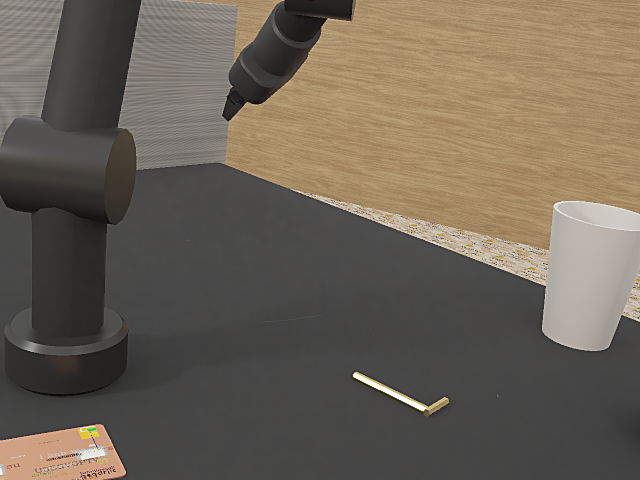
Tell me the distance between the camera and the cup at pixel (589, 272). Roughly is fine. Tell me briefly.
It's roughly 63 cm from the lens.
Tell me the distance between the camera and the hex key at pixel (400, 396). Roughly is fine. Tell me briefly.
It's roughly 54 cm from the lens.
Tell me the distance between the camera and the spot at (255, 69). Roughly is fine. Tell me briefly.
It's roughly 87 cm from the lens.
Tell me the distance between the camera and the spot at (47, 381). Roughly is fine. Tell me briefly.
It's roughly 49 cm from the lens.
